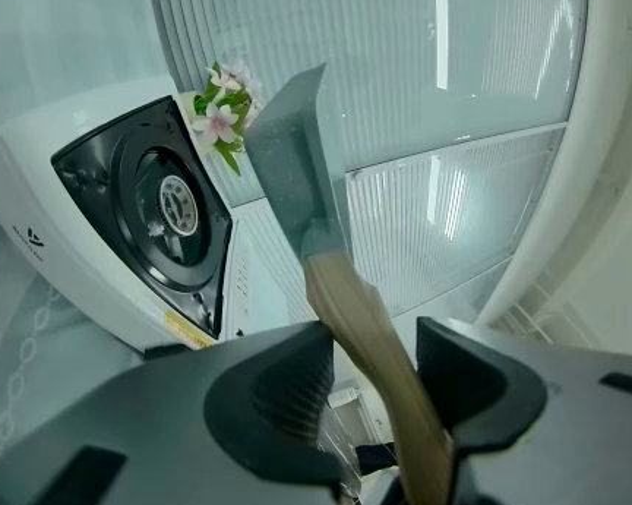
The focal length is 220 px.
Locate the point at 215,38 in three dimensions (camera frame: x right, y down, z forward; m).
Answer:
(-0.251, -0.432, 0.342)

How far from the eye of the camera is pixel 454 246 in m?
1.023

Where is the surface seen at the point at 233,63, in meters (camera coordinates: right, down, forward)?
(-0.168, -0.317, 0.308)

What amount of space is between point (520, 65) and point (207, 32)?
0.972 metres

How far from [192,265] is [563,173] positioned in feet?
6.028

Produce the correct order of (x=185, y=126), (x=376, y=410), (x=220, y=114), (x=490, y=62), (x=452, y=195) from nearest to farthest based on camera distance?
1. (x=185, y=126)
2. (x=220, y=114)
3. (x=490, y=62)
4. (x=452, y=195)
5. (x=376, y=410)

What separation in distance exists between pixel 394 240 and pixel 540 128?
88.9cm

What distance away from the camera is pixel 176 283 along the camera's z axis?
20.5cm

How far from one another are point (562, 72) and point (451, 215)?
34.96 inches

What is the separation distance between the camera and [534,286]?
2047mm

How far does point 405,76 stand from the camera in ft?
1.411

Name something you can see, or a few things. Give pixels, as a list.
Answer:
- pan (291, 166)
- handle (360, 334)

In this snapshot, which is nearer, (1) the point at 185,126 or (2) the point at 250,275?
(1) the point at 185,126

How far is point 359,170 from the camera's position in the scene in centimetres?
60.4

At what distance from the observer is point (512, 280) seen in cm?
168.6

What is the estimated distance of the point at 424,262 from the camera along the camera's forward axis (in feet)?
3.440

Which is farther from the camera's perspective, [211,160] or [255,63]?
[211,160]

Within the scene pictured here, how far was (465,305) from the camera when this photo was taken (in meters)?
1.728
